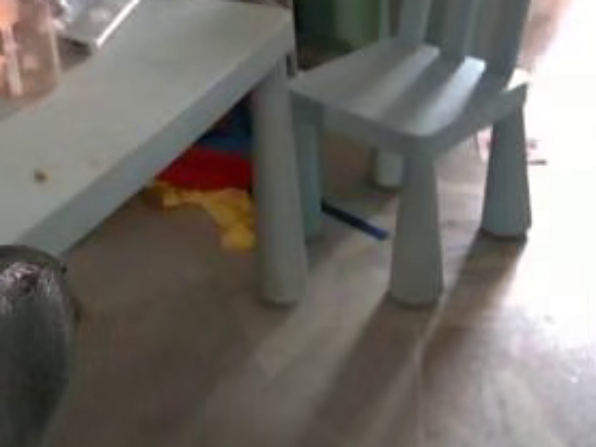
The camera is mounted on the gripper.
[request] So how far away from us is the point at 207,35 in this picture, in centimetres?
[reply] 101.1
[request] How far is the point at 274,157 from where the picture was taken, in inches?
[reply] 45.3
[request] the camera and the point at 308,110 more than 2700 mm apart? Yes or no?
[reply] No.
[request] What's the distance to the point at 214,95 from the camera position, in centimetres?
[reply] 90.2
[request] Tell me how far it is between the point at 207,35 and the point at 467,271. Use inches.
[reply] 21.5
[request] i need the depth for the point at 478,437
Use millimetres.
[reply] 1041
